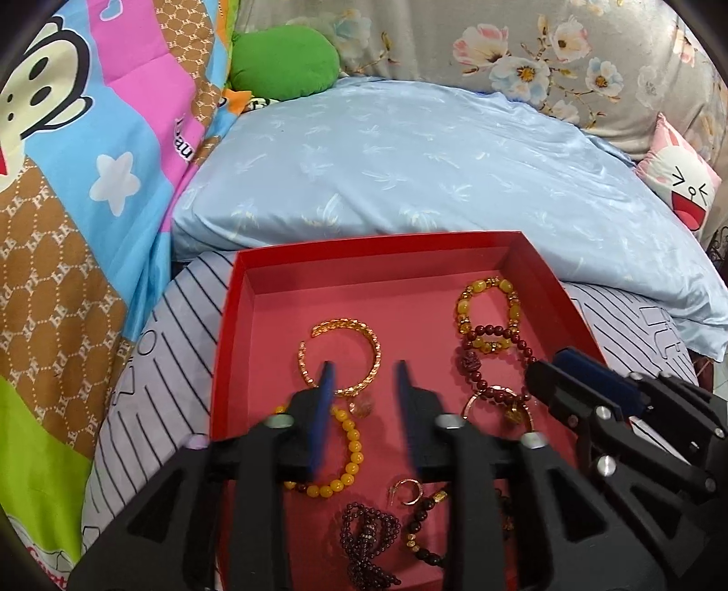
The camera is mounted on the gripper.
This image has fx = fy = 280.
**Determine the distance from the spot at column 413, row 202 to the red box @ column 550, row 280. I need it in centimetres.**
My estimate is 14.5 cm.

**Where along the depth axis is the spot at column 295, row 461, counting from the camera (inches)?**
About 2.6 in from the camera.

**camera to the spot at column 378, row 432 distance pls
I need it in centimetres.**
It's roughly 15.8 cm from the lens.

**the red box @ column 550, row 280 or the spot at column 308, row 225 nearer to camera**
That would be the red box @ column 550, row 280.

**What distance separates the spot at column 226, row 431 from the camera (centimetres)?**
Roughly 12.6 cm from the viewpoint.

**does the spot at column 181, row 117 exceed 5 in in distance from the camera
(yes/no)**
Yes

